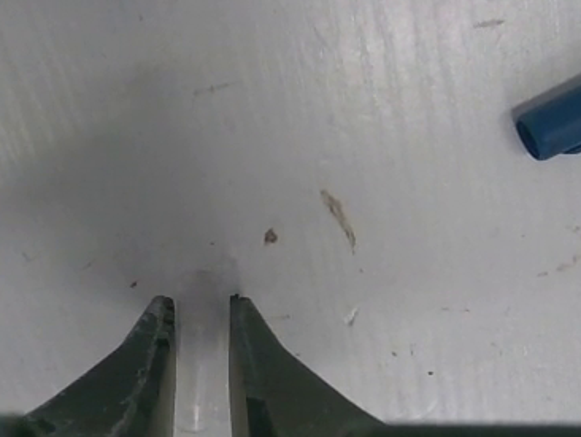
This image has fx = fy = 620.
Which object has the greater depth, the spot at (384, 344) or the spot at (350, 61)?
Answer:
The spot at (384, 344)
How far off is the spot at (577, 32) from the spot at (37, 226)?
Answer:
12.6 cm
How far away does the spot at (577, 32) sit from the point where this was shot?
Answer:
13.7 cm
distance camera the spot at (37, 226)
Answer:
14.1 cm
Report the depth value at the spot at (294, 180).
Answer:
14.2 cm
If I'm looking through this camera, how far away is the spot at (94, 100)?
Answer:
13.4 cm
